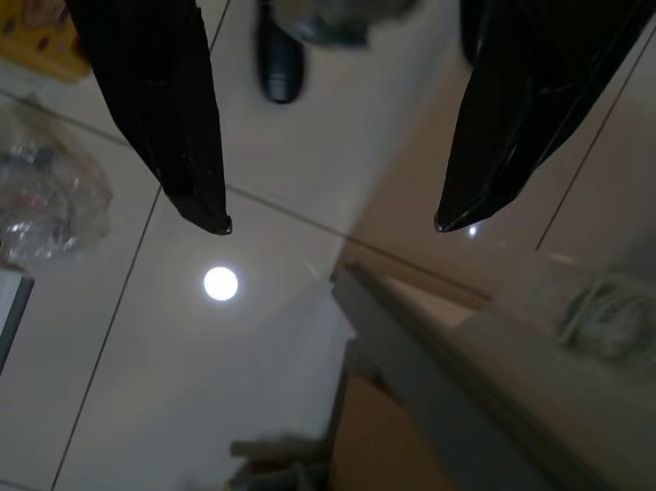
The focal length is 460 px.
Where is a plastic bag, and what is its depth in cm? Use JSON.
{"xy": [14, 188], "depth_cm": 62.1}
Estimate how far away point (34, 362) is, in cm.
70.0
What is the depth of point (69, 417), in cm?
70.5
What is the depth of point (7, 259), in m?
0.650
